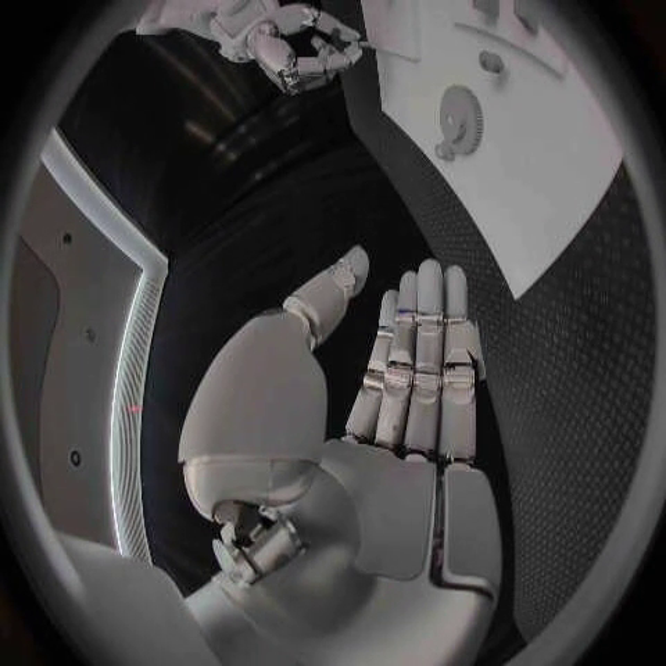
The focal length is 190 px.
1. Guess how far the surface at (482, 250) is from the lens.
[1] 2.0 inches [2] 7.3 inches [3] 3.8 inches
2
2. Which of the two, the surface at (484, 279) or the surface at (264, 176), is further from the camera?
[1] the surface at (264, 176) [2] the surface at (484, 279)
1
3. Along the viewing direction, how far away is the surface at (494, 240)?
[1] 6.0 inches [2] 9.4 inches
1
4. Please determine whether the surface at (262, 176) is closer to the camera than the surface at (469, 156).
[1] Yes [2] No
2
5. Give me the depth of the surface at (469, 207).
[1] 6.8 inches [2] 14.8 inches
1
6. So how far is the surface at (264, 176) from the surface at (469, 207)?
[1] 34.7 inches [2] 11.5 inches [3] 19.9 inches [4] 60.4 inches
4
